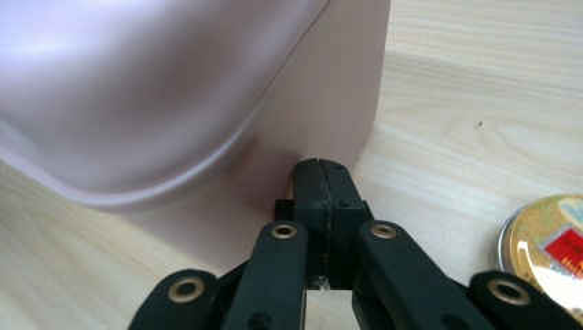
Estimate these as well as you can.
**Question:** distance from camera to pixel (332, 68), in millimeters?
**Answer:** 96 mm

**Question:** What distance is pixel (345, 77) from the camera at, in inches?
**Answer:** 4.7 in

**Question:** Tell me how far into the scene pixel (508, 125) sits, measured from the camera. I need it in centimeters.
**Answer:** 19.5 cm

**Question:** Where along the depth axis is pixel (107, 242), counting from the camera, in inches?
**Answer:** 7.6 in

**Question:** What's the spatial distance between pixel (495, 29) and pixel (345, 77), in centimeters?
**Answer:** 21.4 cm

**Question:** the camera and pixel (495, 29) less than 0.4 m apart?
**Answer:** yes

